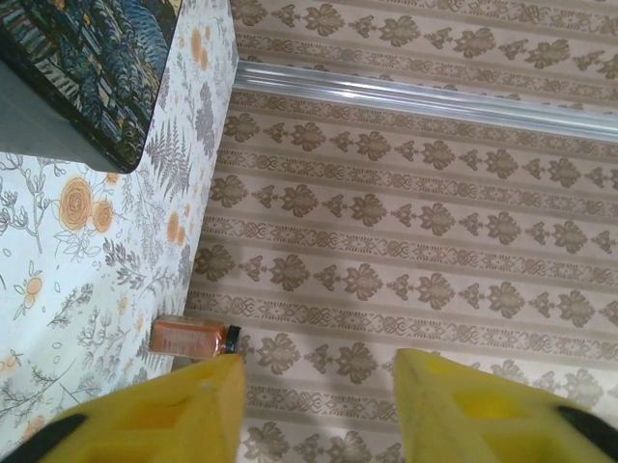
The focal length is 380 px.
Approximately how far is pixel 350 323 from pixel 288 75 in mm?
509

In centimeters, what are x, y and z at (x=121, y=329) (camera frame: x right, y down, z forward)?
(-19.4, 9.9, 37.9)

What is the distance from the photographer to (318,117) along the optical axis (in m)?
0.78

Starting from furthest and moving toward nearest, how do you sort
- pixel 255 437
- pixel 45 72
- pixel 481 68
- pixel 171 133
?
pixel 481 68, pixel 255 437, pixel 171 133, pixel 45 72

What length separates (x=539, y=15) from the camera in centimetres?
59.8

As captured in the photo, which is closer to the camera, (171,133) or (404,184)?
(171,133)

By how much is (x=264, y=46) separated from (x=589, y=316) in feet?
2.64

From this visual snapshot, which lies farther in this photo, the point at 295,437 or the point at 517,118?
the point at 517,118

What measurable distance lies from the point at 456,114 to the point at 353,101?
22.1 cm

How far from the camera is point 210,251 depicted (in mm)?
681

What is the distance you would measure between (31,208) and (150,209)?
18.2 cm

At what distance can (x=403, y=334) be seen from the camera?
66.6 cm

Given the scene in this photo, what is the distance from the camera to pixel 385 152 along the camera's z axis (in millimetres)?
769

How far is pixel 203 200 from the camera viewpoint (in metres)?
0.62

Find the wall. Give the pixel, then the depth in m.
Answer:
[435, 241], 0.721 m

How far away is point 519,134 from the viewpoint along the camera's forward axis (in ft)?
2.64

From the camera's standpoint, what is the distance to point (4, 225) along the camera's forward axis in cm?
21.1

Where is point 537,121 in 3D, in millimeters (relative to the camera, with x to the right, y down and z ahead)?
(484, -239, 801)
